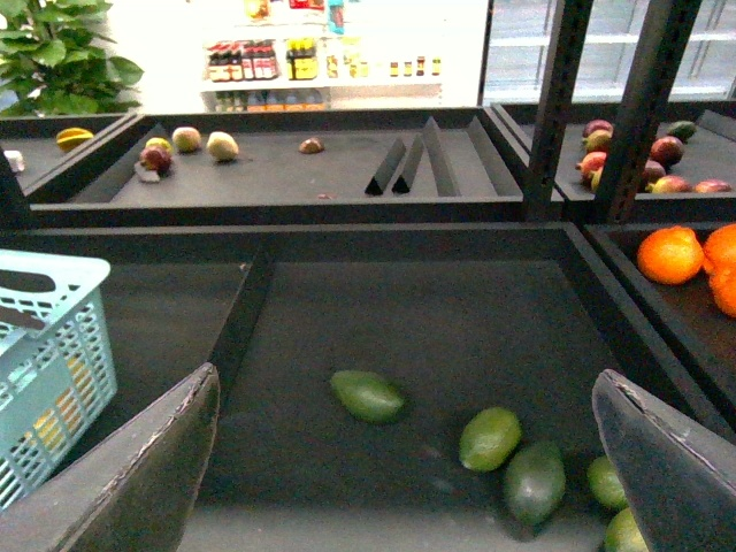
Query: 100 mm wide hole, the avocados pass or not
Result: yes
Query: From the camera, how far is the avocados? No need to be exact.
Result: 563 mm
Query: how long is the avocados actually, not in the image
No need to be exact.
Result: 93 mm
